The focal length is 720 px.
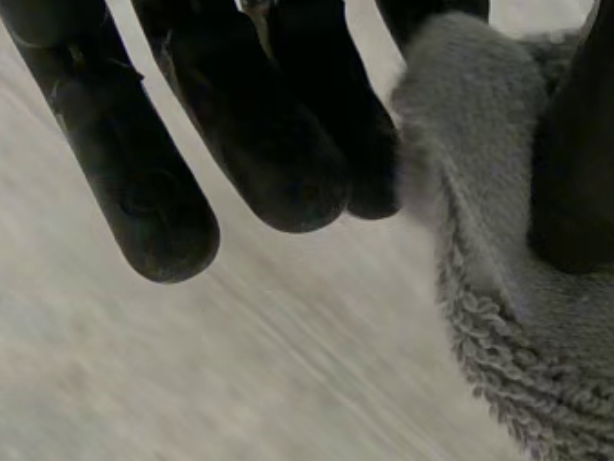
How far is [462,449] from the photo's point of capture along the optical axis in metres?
0.560

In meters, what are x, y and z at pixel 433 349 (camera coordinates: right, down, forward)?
(0.106, 0.100, 0.585)

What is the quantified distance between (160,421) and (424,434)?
204 millimetres

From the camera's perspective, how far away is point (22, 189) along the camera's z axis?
1.869ft

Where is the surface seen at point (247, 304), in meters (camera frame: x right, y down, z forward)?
(-0.046, 0.059, 0.571)

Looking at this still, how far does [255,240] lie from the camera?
0.591m

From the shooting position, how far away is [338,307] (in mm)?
583

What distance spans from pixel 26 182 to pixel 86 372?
0.157 metres

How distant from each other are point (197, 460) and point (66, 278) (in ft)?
0.549

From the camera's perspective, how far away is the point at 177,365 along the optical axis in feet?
1.784

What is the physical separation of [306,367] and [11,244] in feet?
0.785

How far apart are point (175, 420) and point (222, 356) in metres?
0.058

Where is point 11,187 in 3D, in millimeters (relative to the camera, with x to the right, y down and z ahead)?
(-223, -32, 569)

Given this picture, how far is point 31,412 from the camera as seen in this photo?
1.686ft

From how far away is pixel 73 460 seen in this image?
1.664ft

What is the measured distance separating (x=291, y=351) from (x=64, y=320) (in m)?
0.170

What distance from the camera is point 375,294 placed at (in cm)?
59.3

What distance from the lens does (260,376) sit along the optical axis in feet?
1.810
